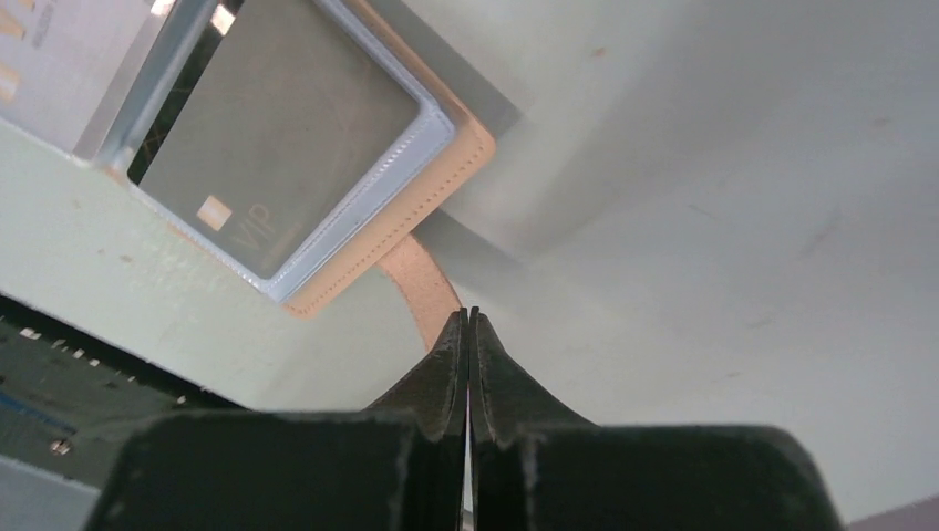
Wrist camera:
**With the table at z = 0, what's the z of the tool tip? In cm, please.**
3.1 cm

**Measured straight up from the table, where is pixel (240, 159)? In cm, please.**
1.6 cm

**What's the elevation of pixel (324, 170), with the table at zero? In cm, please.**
1.9 cm

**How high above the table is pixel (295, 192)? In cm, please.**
1.9 cm

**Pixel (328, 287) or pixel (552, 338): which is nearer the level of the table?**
Pixel (552, 338)

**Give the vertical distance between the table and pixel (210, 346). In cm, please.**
0.0 cm

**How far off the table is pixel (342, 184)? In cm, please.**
2.0 cm

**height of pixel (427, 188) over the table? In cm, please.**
1.9 cm

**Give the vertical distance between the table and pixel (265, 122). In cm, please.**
1.5 cm

